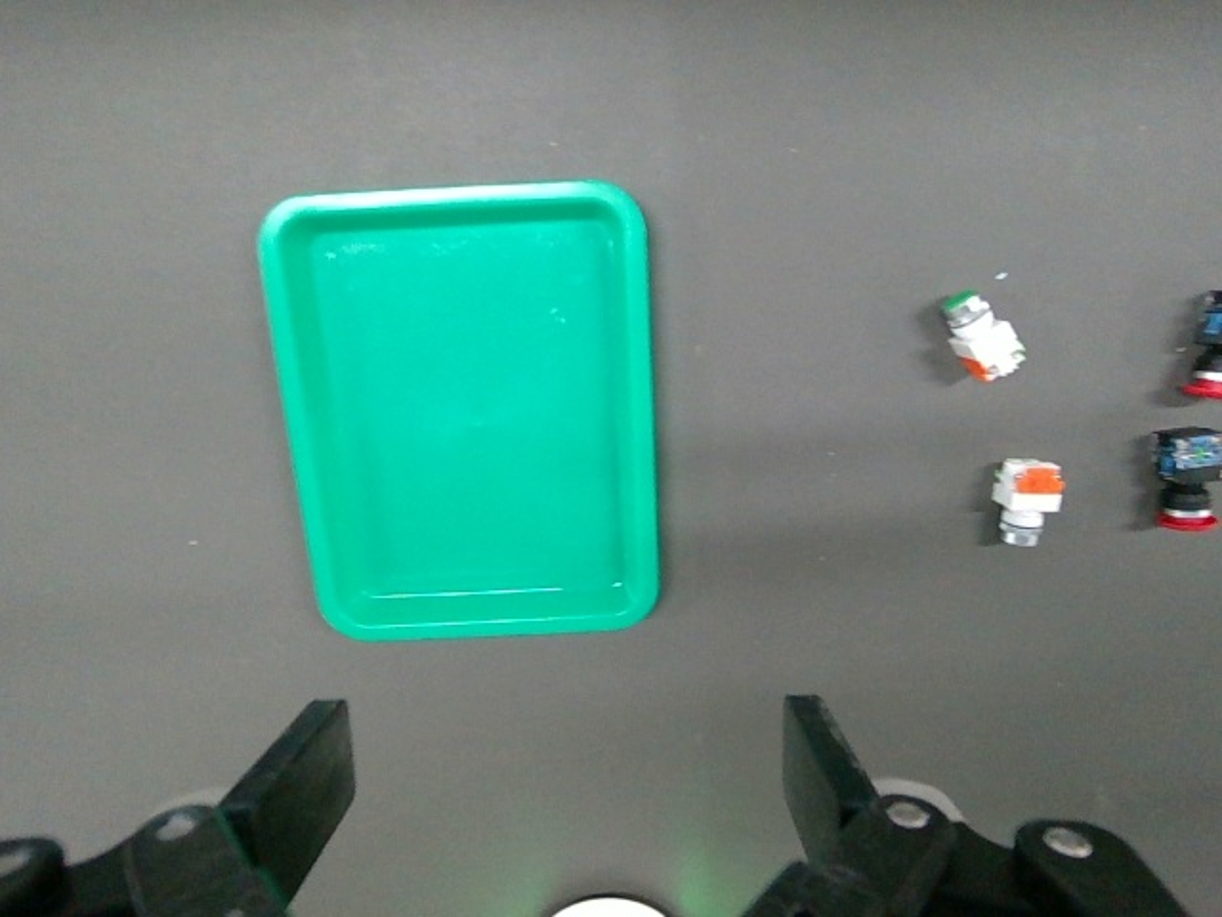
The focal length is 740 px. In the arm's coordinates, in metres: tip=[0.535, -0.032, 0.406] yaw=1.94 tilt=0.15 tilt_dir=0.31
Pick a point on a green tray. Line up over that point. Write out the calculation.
Green tray: at (461, 329)
Spot straight below the gripper: (607, 422)
Error right in the picture ≈ -0.105 m
Error up in the picture ≈ 0.072 m
Picture right, in the arm's axes = (cos(yaw), sin(yaw)) = (cos(1.94), sin(1.94)) = (-0.361, 0.933)
Picture up, in the arm's axes = (-sin(yaw), cos(yaw)) = (-0.933, -0.361)
Move = error right × picture right + error up × picture up = -0.105 × (-0.361, 0.933) + 0.072 × (-0.933, -0.361) = (-0.029, -0.124) m
Target = tip + move = (0.535, -0.032) + (-0.029, -0.124) = (0.506, -0.156) m
Distance to move = √((-0.029)² + (-0.124)²) = 0.127 m
Lined up to begin with (within 0.02 m)? 0.127 ≥ 0.02, so no
